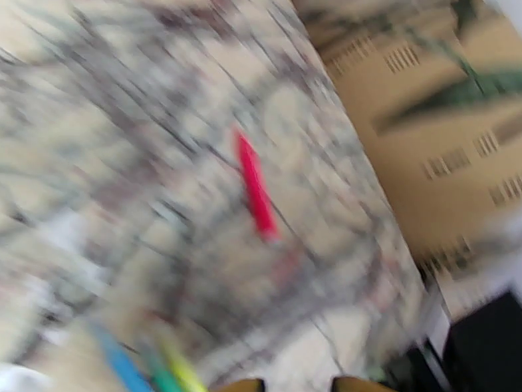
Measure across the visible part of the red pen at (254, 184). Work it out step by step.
Real size ≈ 11.6 cm
Edge pixels: (243, 133), (268, 241)
Apparent size = √((268 − 243)² + (241 − 133)²) = 111 px
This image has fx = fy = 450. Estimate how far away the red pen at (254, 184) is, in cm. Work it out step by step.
Distance = focal length × real size / apparent size = 450 × 11.6 / 111 = 47.0 cm
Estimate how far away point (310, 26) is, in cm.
75.6
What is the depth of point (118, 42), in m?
0.376
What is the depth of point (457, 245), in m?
0.742
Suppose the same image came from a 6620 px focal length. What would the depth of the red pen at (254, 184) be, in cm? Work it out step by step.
Distance = focal length × real size / apparent size = 6620 × 11.6 / 111 = 691.8 cm
